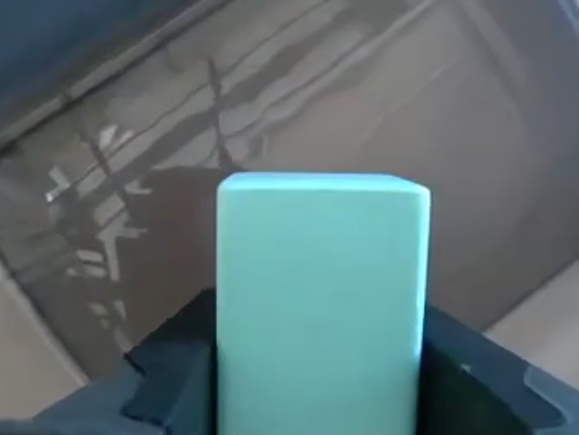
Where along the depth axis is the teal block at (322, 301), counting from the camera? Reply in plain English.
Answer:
7.8cm or so.
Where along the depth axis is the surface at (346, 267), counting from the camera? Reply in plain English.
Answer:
7.7cm or so.
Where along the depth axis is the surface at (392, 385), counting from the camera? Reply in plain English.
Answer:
7.9cm or so.
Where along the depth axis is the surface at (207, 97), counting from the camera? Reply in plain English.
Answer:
14.9cm or so.
